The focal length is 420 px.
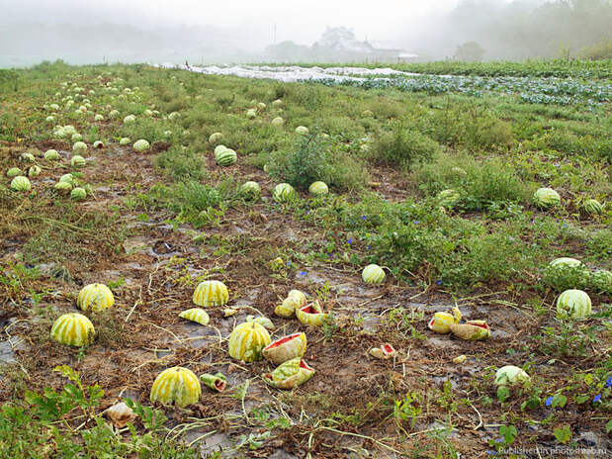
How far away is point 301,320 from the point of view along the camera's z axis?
315cm

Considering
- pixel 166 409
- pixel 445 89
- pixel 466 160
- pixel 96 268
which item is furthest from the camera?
pixel 445 89

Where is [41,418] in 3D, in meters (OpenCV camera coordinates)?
(-1.21, 0.87, 1.93)

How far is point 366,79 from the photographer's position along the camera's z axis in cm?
1648

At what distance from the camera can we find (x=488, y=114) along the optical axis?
847 cm

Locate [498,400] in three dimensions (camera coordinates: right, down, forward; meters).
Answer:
(1.11, 0.98, 2.42)

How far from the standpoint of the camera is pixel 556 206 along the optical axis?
5.12m

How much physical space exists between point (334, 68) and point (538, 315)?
867 inches

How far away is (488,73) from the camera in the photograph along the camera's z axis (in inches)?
703

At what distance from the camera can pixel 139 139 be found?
7836 millimetres

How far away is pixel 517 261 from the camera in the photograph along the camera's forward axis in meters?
3.63

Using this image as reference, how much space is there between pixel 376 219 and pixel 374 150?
2.66 metres

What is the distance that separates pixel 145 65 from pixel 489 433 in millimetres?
20963

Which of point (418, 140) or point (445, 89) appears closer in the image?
point (418, 140)

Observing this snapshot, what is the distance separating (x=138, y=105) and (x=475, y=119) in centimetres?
772

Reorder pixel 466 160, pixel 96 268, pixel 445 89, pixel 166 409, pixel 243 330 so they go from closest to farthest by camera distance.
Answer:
1. pixel 166 409
2. pixel 243 330
3. pixel 96 268
4. pixel 466 160
5. pixel 445 89

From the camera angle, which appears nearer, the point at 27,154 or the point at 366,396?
the point at 366,396

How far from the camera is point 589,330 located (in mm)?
2711

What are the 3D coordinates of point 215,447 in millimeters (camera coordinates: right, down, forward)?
(-453, 1085, 2096)

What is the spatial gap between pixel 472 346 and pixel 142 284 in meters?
2.70

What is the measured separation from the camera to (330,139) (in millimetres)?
7460

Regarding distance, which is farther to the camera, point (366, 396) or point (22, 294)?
point (22, 294)

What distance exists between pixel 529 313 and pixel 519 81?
1464cm
